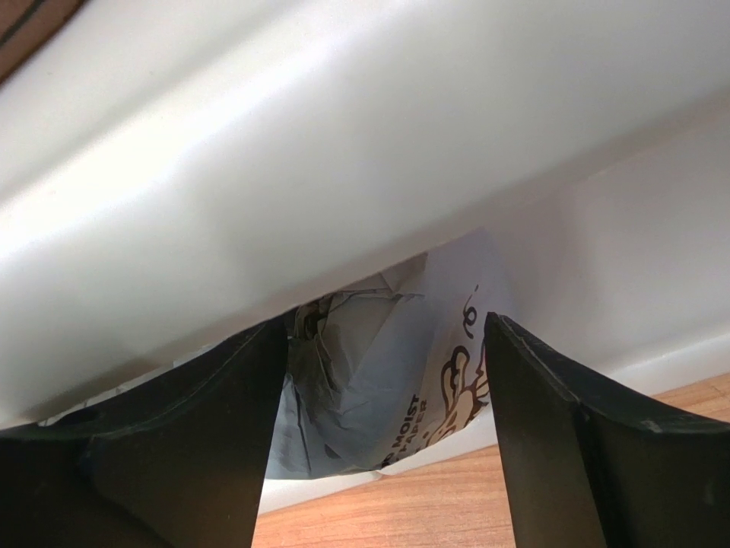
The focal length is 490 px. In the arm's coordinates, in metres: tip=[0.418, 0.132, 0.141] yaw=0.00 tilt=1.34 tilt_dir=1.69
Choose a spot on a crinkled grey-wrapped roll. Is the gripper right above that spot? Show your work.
Crinkled grey-wrapped roll: pixel (384, 388)
Going straight down, the gripper lands at: (382, 328)
Gap right in the image ≈ 0.003 m
Gap up in the image ≈ -0.020 m
Image right, in the arm's axes = (cos(yaw), sin(yaw)) = (cos(0.00), sin(0.00)) = (1.000, 0.000)
Image up, in the arm's axes = (-sin(yaw), cos(yaw)) = (0.000, 1.000)
Move = gap right · image right + gap up · image up = 0.003 · (1.000, 0.000) + (-0.020) · (0.000, 1.000) = (0.003, -0.020) m
New position = tip + move = (0.418, 0.132) + (0.003, -0.020) = (0.421, 0.112) m
Distance to move = √(0.003² + (-0.020)²) = 0.02022 m
Lined up (within 0.02 m)? 0.02022 ≥ 0.02, so no
